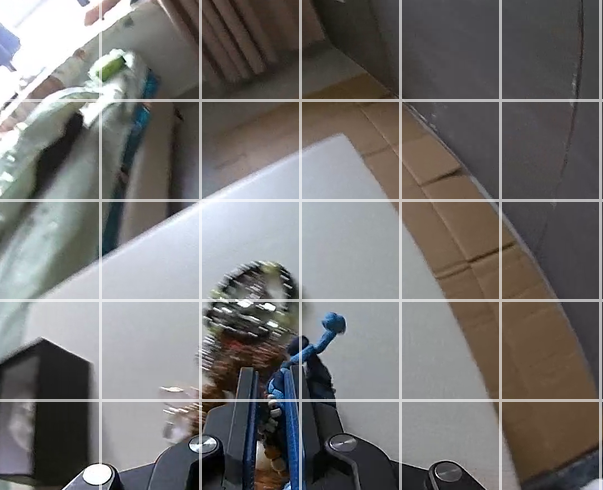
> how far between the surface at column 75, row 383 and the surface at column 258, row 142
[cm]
108.4 cm
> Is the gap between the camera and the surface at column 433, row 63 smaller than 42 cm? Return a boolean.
False
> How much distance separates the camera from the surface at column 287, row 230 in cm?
26.0 cm
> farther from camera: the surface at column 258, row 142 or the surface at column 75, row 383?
The surface at column 258, row 142
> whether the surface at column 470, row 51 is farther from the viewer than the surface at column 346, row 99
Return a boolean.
False
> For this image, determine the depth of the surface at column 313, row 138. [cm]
108.8 cm
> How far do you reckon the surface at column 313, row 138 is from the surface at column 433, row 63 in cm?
48.7 cm
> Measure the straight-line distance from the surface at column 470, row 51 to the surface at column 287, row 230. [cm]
57.1 cm
